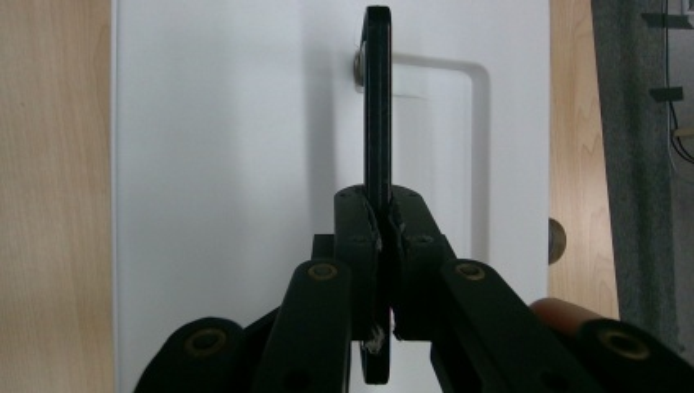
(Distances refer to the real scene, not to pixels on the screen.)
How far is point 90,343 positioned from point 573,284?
456mm

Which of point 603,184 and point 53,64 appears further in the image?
point 603,184

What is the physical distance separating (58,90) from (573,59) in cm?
48.1

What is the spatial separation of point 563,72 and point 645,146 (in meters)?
1.123

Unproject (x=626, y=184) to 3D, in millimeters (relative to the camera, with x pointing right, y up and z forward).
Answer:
(928, 44, 1165)

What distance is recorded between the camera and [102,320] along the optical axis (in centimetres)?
28.1

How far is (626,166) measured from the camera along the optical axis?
1.164 m

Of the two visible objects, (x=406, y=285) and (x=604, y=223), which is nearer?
(x=406, y=285)

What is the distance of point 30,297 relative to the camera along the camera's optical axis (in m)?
0.270

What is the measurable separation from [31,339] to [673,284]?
167.3 cm

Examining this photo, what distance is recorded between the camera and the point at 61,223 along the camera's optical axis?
0.274 meters

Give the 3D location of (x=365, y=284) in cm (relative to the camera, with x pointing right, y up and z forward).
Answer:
(0.5, -2.0, 8.1)

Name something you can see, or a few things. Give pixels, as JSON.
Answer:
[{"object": "thin black handle", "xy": [377, 115]}, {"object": "lid", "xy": [229, 164]}]

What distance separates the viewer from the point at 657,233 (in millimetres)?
1196

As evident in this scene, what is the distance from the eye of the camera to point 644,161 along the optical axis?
1.182 metres

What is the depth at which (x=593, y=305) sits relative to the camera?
38.2cm

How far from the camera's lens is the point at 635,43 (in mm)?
1167

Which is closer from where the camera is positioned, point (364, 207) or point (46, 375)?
point (364, 207)
